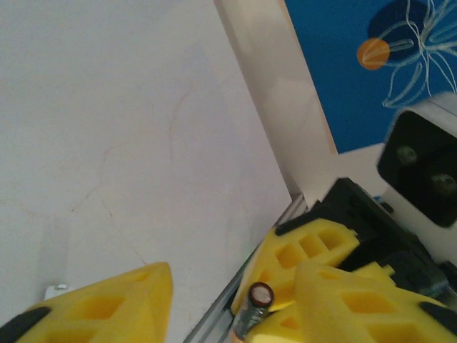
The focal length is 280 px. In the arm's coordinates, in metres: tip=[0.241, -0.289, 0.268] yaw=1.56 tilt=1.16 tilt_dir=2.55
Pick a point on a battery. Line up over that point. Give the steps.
Battery: at (253, 312)
Spot straight below the gripper: (4, 290)
Error right in the picture ≈ 0.018 m
Error up in the picture ≈ -0.012 m
Picture right, in the arm's axes = (cos(yaw), sin(yaw)) = (cos(1.56), sin(1.56)) = (0.011, 1.000)
Picture up, in the arm's axes = (-sin(yaw), cos(yaw)) = (-1.000, 0.011)
Move = error right × picture right + error up × picture up = 0.018 × (0.011, 1.000) + (-0.012) × (-1.000, 0.011) = (0.012, 0.018) m
Target = tip + move = (0.241, -0.289) + (0.012, 0.018) = (0.253, -0.271) m
Distance to move = √(0.012² + 0.018²) = 0.022 m
Lined up before the move (within 0.02 m)? 0.022 ≥ 0.02, so no
